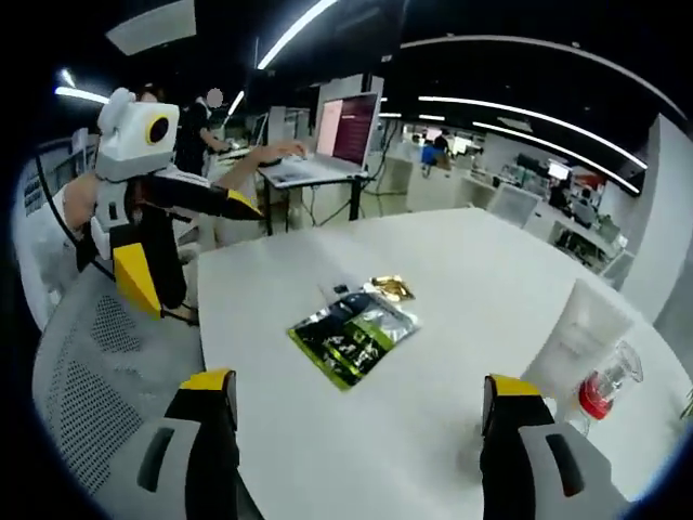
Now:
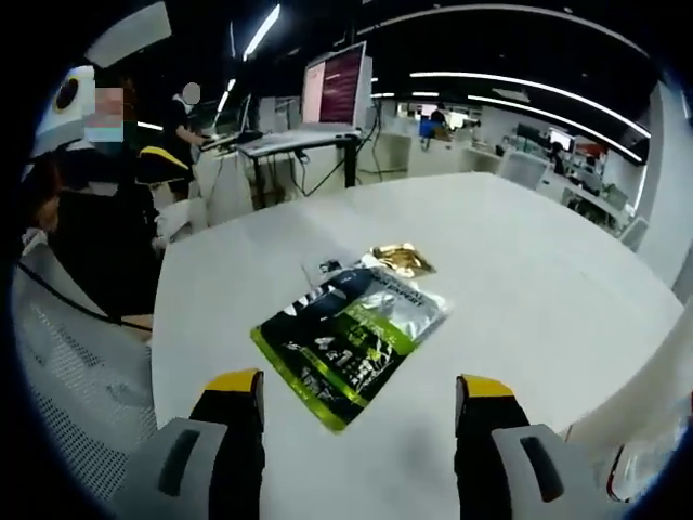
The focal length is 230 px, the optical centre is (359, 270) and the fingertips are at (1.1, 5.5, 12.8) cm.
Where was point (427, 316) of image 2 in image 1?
[404, 328]
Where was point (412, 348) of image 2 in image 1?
[392, 346]
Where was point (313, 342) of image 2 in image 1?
[330, 339]
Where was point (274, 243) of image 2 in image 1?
[295, 266]
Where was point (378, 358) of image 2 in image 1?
[371, 351]
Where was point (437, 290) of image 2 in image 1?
[414, 311]
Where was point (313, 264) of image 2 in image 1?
[327, 286]
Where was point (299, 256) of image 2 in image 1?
[315, 278]
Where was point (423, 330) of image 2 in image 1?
[401, 337]
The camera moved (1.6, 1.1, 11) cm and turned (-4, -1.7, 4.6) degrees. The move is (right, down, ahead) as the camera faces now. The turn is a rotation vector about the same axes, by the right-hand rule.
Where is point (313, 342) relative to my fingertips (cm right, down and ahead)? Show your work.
Same point in image 1: (330, 339)
Lens distortion: small
With the camera's turn undone = (330, 339) rotated by (4, 1.7, -4.6) degrees = (342, 323)
Parallax in x = 342 - 313 = 29 px
Pixels from centre = 342 - 359 = -17 px
Depth = (focal length * move right - pixels from centre * move ahead) / parallax = (230 * 1.6 - (-17) * 11) / 29 = (368 - (-187)) / 29 = 555 / 29 = 19.1 cm
Right of the camera ~ -4.0 cm
Down from the camera ~ 6.4 cm
From the fingertips = (right, down, depth) - fingertips = (-4.0, 6.4, 19.1) - (1.1, 5.5, 12.8) = (-5.1, 0.9, 6.3) cm
Between the fingers? no
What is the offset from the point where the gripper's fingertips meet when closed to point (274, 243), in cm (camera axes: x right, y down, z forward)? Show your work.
Same point in image 1: (295, 266)
Lens distortion: too large to triangulate
Depth by eye ~ 31.8 cm
Right of the camera ~ -12.4 cm
Down from the camera ~ -3.9 cm
From the fingertips = (right, down, depth) - fingertips = (-12.4, -3.9, 31.8) - (1.1, 5.5, 12.8) = (-13.5, -9.4, 19.0) cm
Between the fingers? no
